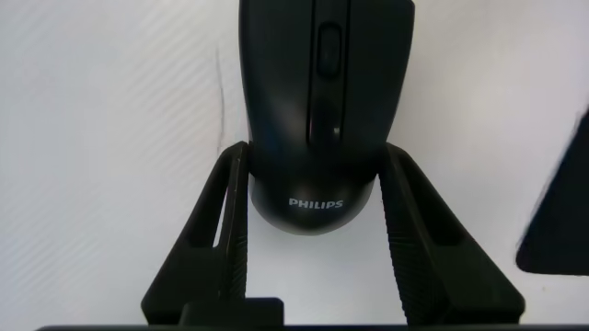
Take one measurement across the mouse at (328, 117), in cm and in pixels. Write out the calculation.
Real size ≈ 5.2 cm
Endpoints: (248, 117), (394, 117)
Size in pixels = 394 - 248 = 146 px
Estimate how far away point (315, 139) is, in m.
0.10
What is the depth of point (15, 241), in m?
0.18
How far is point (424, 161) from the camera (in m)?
0.18
